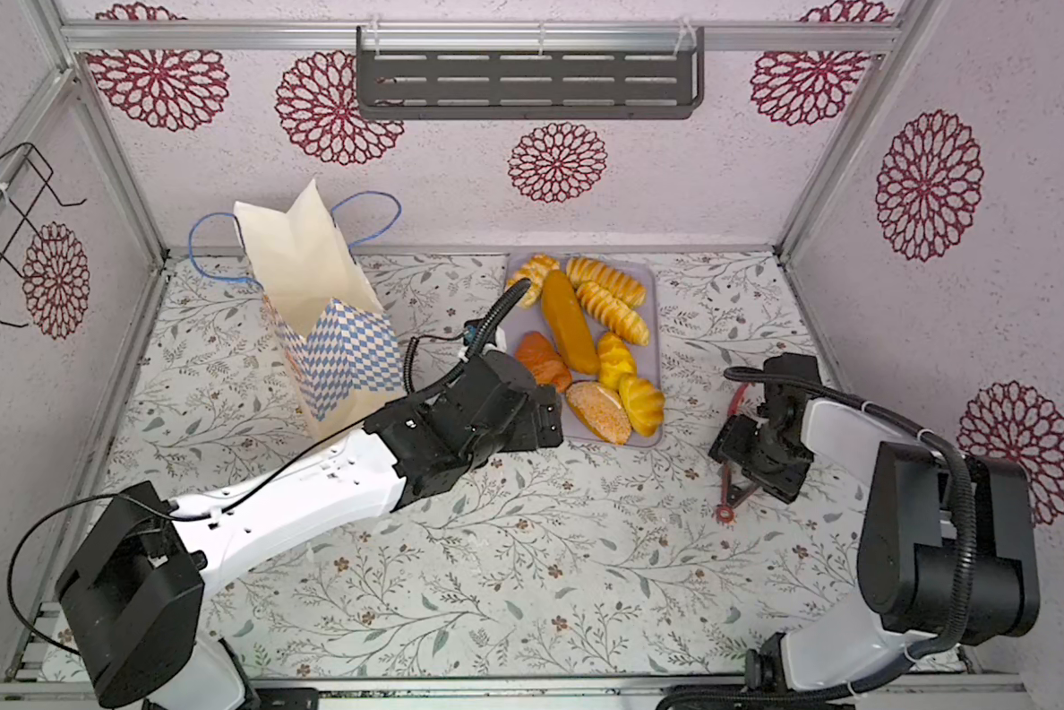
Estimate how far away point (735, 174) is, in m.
1.168
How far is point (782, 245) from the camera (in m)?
1.262
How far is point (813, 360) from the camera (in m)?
0.793
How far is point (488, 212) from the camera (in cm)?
122.8
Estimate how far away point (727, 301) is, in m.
1.169
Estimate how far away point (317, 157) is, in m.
1.128
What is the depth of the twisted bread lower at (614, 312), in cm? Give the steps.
Edge pixels: (578, 283), (650, 341)
Actual size ≈ 14.8 cm
Size in the image = √((650 - 578)² + (341 - 283)²) = 92 px
Focal length ≈ 670 px
Distance = focal length × actual size / size in the image = 670 × 14.8 / 92 = 107.8 cm
